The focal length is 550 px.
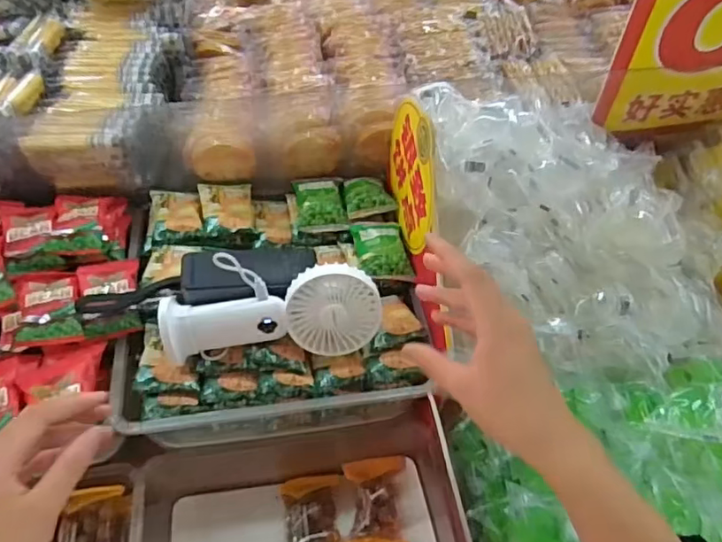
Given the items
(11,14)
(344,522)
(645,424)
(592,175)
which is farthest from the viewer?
(11,14)

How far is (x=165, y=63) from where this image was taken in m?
0.74

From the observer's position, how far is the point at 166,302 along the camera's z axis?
492 millimetres

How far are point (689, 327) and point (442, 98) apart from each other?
0.32 metres

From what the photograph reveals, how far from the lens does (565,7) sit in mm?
813

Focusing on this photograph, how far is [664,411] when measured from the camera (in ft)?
1.51

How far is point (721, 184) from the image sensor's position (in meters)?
0.60

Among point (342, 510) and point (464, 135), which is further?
point (342, 510)

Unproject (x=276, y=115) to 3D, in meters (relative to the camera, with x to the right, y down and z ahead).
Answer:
(-0.095, -0.174, 0.618)

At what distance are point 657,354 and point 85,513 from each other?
56.4cm

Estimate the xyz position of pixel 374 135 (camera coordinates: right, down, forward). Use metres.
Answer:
(0.016, -0.156, 0.631)

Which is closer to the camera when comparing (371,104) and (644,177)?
(644,177)

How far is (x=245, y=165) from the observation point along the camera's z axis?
2.090ft

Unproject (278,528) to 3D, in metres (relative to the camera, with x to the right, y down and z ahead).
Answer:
(-0.087, 0.270, 0.579)

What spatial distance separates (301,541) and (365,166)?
41.9 cm

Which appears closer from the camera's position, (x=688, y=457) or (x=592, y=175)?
(x=688, y=457)

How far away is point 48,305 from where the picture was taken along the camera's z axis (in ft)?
1.70

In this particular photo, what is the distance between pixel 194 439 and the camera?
1.816 ft

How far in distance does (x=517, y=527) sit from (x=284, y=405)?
0.23 m

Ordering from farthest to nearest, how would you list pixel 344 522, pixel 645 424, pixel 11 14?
1. pixel 11 14
2. pixel 344 522
3. pixel 645 424

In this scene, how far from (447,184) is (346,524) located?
0.37m

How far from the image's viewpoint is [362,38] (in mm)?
745

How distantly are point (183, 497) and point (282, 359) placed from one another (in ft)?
0.70
